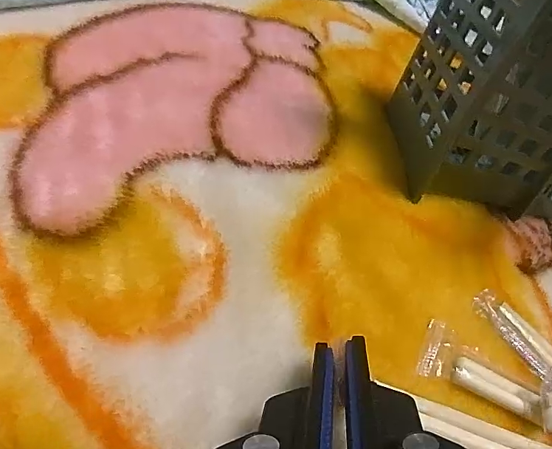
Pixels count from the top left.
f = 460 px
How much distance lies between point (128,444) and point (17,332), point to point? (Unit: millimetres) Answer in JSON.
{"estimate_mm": 43}
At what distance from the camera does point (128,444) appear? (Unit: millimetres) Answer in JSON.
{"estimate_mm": 100}
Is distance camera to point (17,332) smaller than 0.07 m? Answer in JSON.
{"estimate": false}
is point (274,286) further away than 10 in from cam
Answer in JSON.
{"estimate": false}
